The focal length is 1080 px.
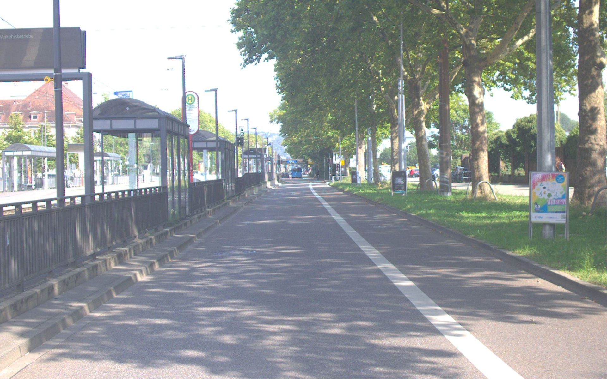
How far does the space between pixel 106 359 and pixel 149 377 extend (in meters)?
0.99

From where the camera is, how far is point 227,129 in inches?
1756

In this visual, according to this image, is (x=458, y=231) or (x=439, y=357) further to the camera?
(x=458, y=231)

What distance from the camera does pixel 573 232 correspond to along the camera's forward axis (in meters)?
20.0

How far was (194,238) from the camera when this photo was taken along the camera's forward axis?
74.9 ft

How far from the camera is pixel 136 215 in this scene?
62.5 ft

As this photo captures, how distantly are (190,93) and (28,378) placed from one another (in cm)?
2669

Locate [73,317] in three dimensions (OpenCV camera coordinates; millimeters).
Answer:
(-2295, 1327, 10925)

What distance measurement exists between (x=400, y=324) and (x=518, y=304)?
1801 millimetres

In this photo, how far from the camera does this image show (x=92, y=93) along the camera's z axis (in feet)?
53.5

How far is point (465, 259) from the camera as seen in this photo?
667 inches

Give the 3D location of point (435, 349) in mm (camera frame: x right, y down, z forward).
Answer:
(1107, 1344, 8958)

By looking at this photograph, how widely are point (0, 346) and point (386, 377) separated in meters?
3.27

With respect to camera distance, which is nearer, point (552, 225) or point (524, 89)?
point (552, 225)

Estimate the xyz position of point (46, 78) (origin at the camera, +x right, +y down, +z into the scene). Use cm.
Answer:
(-385, -161, 1637)

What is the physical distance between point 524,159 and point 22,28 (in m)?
62.3

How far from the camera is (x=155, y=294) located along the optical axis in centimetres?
1357

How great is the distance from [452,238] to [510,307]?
9.91 metres

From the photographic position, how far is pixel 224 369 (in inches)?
327

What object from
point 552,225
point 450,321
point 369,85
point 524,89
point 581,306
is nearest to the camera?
point 450,321

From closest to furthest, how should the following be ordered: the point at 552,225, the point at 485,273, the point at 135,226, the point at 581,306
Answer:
the point at 581,306 < the point at 485,273 < the point at 135,226 < the point at 552,225

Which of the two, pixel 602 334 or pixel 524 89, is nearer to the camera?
pixel 602 334

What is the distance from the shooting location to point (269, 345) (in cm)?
926
